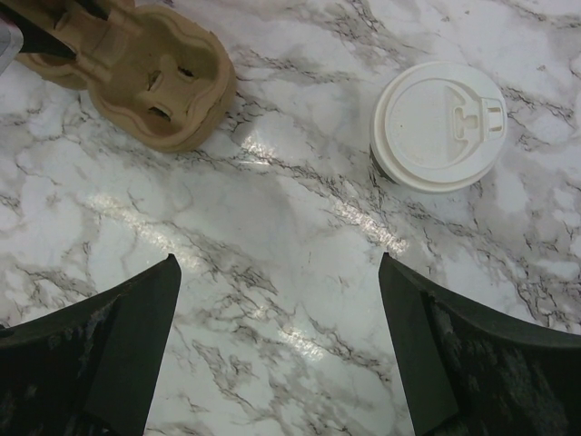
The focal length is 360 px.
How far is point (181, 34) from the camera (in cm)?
29.0
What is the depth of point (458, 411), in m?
0.081
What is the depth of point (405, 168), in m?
0.234
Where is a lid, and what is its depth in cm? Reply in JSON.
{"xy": [438, 129], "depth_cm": 23.2}
